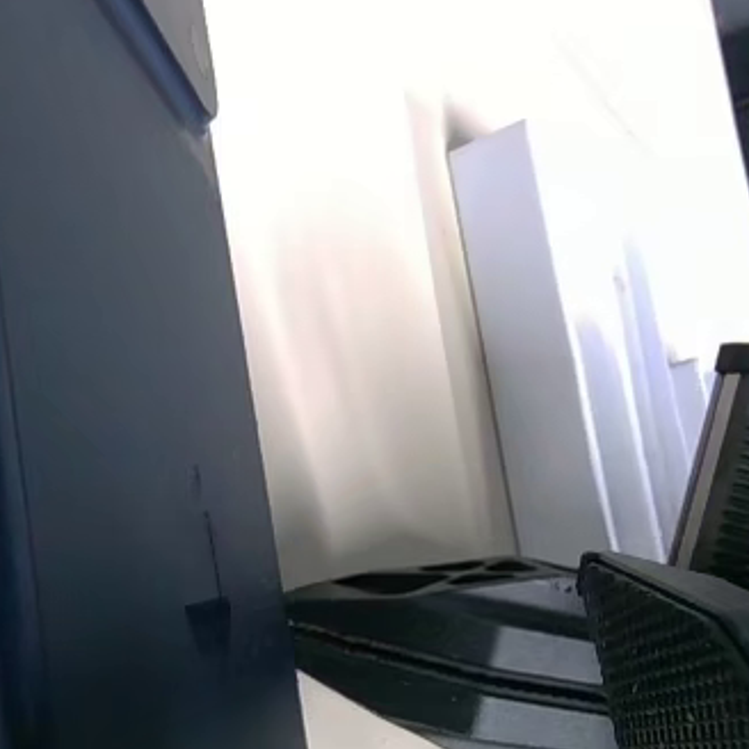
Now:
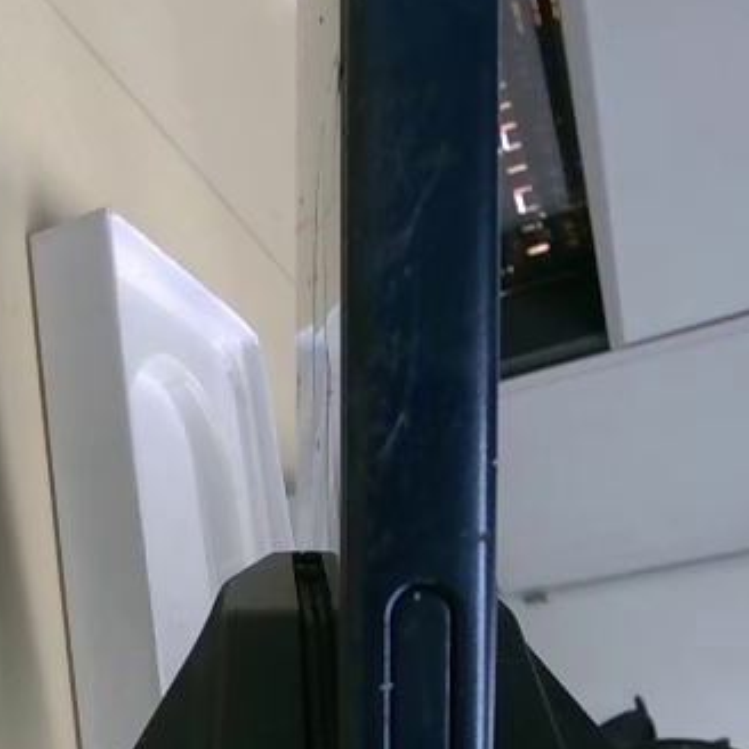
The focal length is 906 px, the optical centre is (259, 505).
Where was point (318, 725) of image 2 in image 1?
on the gripper
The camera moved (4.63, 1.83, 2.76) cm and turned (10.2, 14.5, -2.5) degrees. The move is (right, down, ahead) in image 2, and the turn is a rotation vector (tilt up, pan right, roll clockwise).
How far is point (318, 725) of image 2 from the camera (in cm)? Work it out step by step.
In image 1: it moves with the camera, so can't triangulate
Depth by eye ≈ 6.7 cm
